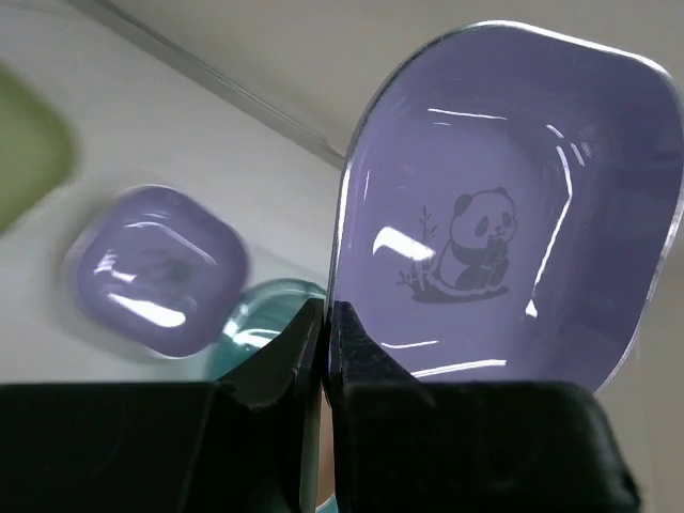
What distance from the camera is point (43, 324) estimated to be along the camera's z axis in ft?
1.107

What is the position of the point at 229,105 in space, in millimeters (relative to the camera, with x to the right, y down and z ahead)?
(-136, -185, 490)

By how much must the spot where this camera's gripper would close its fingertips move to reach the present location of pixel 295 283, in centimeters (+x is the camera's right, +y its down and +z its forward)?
(-4.2, 0.4, 25.2)

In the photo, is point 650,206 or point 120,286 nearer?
point 650,206

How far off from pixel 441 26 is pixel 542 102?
304 mm

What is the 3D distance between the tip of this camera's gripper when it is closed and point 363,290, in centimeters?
1.7

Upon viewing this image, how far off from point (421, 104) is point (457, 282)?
72mm

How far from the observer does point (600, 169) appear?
0.163m

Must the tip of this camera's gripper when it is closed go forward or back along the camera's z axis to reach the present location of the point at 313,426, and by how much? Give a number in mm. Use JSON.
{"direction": "back", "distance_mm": 50}

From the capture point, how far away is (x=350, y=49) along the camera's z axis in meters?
0.436

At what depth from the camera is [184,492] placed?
1.23 inches

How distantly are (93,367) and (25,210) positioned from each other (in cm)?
14.1

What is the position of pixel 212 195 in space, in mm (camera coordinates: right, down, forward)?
(-144, -73, 453)

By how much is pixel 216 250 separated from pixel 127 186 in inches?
4.05

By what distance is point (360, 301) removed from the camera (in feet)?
0.521

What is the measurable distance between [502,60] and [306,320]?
0.315 ft

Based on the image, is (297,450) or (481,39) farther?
(481,39)

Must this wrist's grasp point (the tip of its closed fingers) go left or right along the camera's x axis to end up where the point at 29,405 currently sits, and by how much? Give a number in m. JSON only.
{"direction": "left", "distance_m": 0.019}

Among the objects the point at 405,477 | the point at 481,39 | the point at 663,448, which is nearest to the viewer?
the point at 405,477

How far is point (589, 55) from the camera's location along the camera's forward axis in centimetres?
12.3

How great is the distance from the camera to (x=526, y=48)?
0.118m

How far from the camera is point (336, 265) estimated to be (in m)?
0.145

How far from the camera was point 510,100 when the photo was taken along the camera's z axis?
142mm

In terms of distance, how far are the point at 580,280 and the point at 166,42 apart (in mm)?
478

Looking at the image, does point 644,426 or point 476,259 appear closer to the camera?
point 476,259

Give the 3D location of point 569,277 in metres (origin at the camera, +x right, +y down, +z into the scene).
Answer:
(0.098, 0.006, 0.182)

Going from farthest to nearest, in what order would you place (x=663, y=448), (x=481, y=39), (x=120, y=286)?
(x=663, y=448) → (x=120, y=286) → (x=481, y=39)
